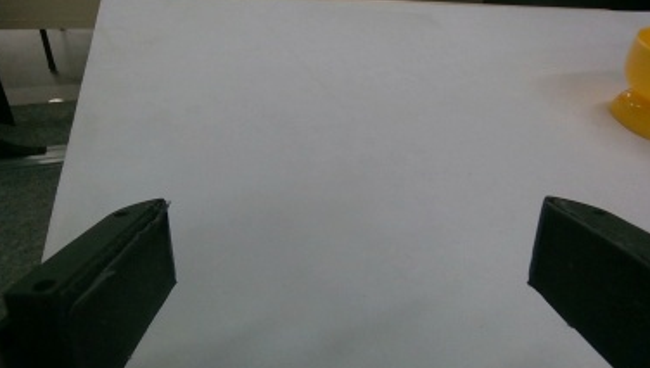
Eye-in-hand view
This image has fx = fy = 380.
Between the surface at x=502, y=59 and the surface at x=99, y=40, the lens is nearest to the surface at x=99, y=40.
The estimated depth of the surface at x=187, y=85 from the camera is 23.6 cm.
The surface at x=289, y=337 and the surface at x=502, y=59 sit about 33.4 cm from each other.
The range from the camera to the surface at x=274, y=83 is 25.4 cm.
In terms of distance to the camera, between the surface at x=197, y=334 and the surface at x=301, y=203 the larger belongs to the surface at x=301, y=203.
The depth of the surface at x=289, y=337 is 12.8 cm.
